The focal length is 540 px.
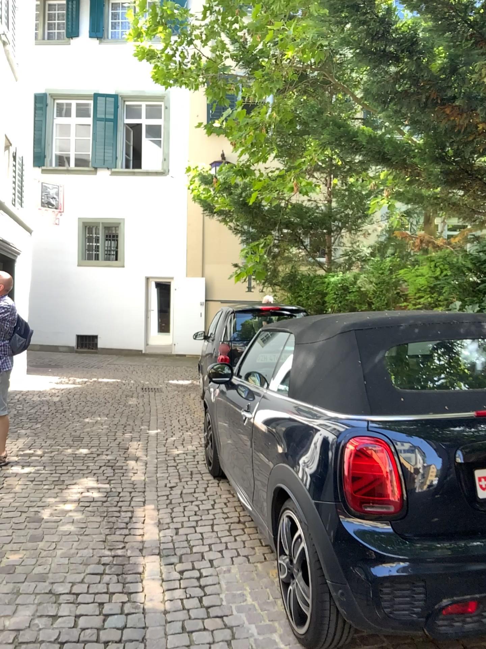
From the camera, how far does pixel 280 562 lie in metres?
2.54

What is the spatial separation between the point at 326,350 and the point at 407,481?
77cm

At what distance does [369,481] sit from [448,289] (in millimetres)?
3012

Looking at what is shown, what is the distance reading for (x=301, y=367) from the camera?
104 inches

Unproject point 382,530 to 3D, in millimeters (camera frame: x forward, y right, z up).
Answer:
(1973, 502, -751)

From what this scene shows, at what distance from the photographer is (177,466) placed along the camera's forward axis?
4980 millimetres

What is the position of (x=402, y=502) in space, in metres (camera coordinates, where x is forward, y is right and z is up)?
(2.00, 0.58, -0.66)

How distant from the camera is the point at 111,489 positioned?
4.30 meters

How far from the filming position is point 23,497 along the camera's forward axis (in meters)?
3.99

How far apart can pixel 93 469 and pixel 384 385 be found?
3332 millimetres

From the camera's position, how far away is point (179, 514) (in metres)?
3.82

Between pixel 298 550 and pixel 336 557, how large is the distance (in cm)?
30

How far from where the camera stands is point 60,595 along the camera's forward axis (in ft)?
8.86

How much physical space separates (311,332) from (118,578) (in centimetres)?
166

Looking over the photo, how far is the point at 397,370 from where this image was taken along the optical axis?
91.3 inches

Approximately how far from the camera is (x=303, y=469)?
2191mm

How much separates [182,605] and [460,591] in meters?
1.35

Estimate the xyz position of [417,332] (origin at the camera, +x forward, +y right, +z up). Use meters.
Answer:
(2.53, 0.81, -0.04)
